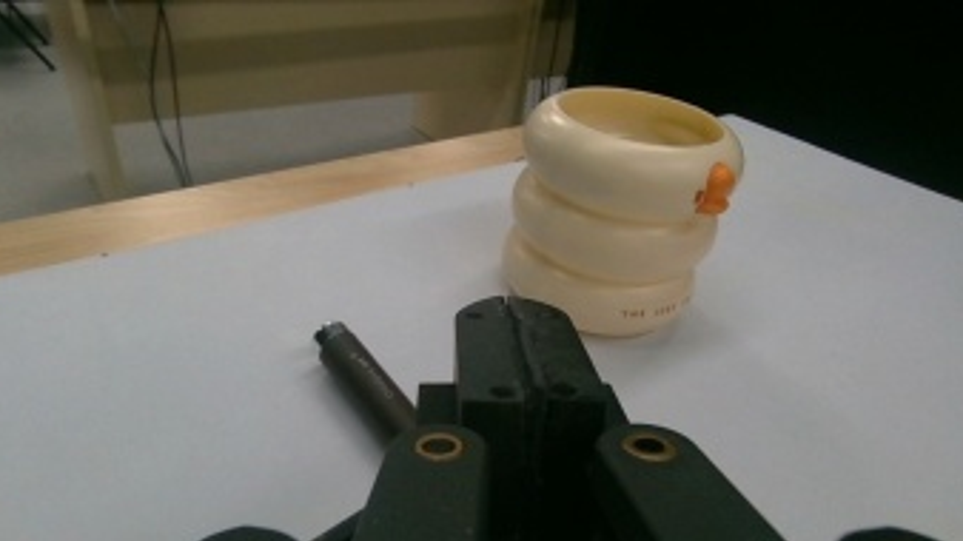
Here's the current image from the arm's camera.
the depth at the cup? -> 0.259 metres
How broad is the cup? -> 0.096 metres
